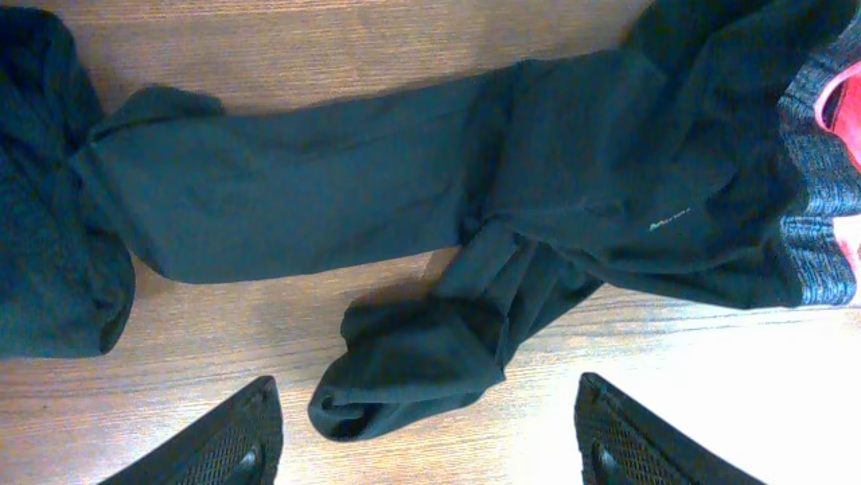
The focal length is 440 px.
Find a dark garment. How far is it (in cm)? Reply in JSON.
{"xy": [67, 275], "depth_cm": 26.5}
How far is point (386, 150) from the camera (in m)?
0.32
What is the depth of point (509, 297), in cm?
31.5
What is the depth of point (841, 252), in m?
0.32
